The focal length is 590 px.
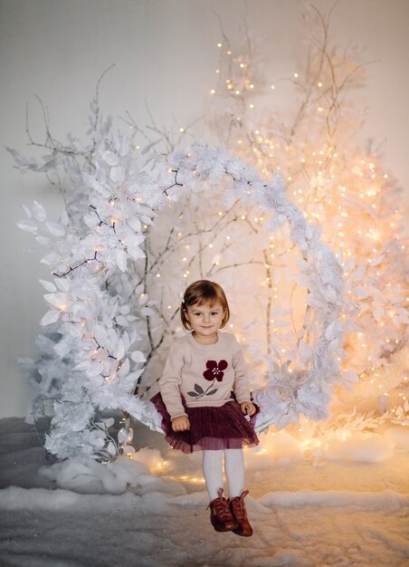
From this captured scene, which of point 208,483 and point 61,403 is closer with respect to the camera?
point 208,483

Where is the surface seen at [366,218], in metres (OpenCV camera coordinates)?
(0.85, -0.34, 3.11)

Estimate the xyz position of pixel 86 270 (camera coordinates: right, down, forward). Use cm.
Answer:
(-44, -5, 218)

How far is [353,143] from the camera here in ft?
11.3

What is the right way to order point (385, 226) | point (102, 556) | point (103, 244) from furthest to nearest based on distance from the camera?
point (385, 226), point (103, 244), point (102, 556)

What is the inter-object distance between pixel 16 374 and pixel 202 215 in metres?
1.39

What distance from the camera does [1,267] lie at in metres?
3.32

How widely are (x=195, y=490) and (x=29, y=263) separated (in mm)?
1657

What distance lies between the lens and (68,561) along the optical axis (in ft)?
5.75

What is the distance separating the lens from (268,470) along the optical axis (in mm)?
2537

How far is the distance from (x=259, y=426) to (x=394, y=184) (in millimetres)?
1588

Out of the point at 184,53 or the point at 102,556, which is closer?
the point at 102,556

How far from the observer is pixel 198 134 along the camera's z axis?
11.2 ft

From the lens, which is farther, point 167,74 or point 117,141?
point 167,74

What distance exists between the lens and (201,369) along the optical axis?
213 cm

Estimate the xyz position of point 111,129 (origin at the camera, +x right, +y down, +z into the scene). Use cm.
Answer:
(-52, -86, 329)

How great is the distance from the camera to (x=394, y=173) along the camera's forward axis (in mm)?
3561

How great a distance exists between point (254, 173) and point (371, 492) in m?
1.30

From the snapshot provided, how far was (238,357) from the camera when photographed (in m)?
2.22

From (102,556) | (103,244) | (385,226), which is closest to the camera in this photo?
(102,556)

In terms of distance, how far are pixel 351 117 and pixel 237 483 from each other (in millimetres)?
2243

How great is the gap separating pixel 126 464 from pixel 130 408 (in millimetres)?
431

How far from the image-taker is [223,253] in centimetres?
332
